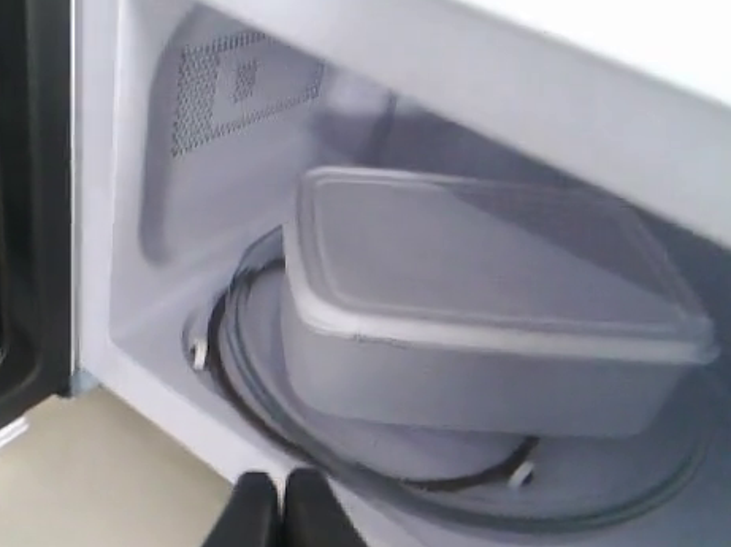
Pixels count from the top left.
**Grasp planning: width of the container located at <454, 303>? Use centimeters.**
19 centimeters

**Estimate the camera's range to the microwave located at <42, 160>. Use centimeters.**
30 centimeters

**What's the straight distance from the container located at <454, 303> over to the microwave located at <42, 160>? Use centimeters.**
18 centimeters

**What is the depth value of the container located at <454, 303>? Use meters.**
0.33 meters

